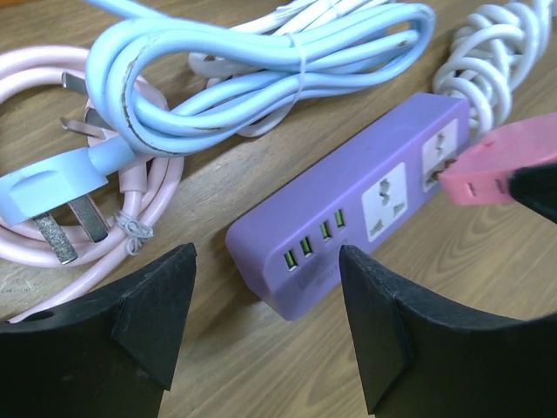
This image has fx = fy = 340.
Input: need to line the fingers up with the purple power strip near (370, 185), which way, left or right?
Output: right
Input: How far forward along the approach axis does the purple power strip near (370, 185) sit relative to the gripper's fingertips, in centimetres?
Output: 3.3 cm
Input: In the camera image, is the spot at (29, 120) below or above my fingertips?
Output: above
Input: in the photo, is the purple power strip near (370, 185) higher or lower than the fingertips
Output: higher
